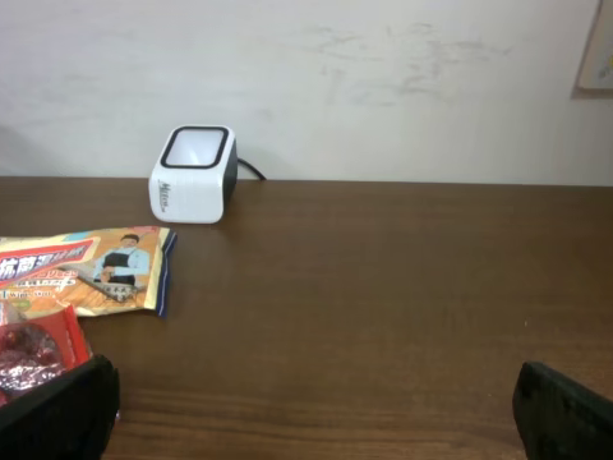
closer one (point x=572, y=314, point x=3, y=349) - Point x=3, y=349
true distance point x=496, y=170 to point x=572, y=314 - 302 millimeters
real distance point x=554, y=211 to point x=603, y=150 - 146 millimeters
